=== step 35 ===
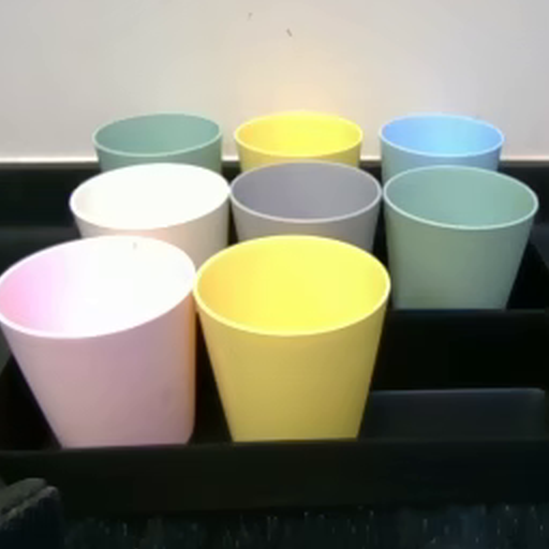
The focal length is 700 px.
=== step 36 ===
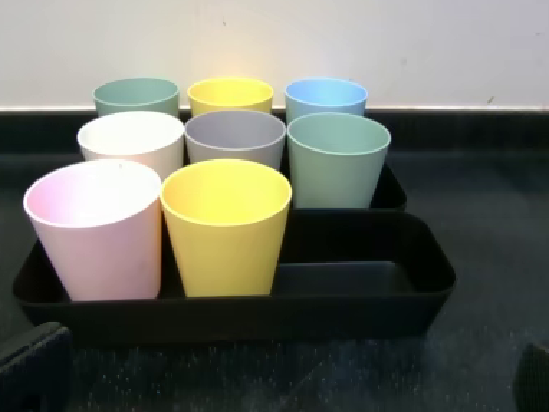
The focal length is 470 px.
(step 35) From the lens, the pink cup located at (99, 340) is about 9.3 inches away.
